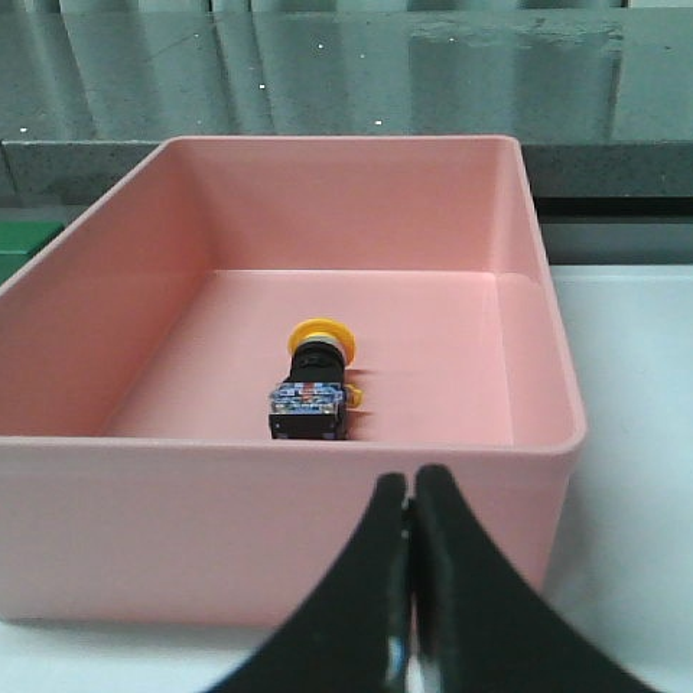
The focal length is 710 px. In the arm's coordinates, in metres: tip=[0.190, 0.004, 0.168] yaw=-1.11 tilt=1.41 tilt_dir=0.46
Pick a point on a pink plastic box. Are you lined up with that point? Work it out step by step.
Pink plastic box: pixel (542, 276)
Spot straight below the gripper: below the image
Offset right in the image ≈ 0.055 m
Offset up in the image ≈ 0.199 m
Image right, in the arm's axes = (cos(yaw), sin(yaw)) = (cos(-1.11), sin(-1.11)) = (0.445, -0.896)
Image up, in the arm's axes = (-sin(yaw), cos(yaw)) = (0.896, 0.445)
Move = offset right * image right + offset up * image up = 0.055 * (0.445, -0.896) + 0.199 * (0.896, 0.445) = (0.203, 0.039) m
Target = tip + move = (0.190, 0.004) + (0.203, 0.039) = (0.393, 0.043) m
Length of the move = sqrt(0.203^2 + 0.039^2) = 0.207 m
Lined up (within 0.02 m)? 0.207 >= 0.02, so no
